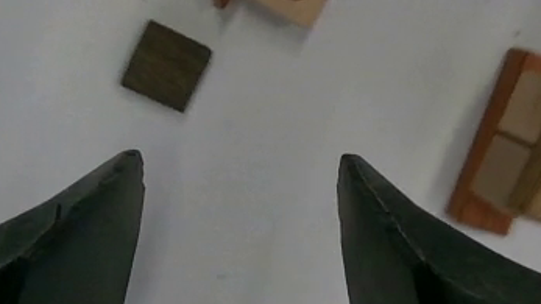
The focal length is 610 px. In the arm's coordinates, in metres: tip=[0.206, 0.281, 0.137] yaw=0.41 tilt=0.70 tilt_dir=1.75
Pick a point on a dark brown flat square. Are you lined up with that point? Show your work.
Dark brown flat square: pixel (167, 64)
Spot straight below the gripper: (198, 83)
Offset right in the picture ~ -0.013 m
Offset up in the picture ~ 0.008 m
Picture right, in the arm's axes = (cos(yaw), sin(yaw)) = (cos(0.41), sin(0.41)) = (0.917, 0.399)
Picture up, in the arm's axes = (-sin(yaw), cos(yaw)) = (-0.399, 0.917)
Move = offset right * picture right + offset up * picture up = -0.013 * (0.917, 0.399) + 0.008 * (-0.399, 0.917) = (-0.015, 0.002) m
Goal = tip + move = (0.206, 0.281) + (-0.015, 0.002) = (0.191, 0.283) m
Distance to move = sqrt((-0.015)**2 + 0.002**2) = 0.015 m
Lined up (within 0.02 m)? 0.015 < 0.02, so yes
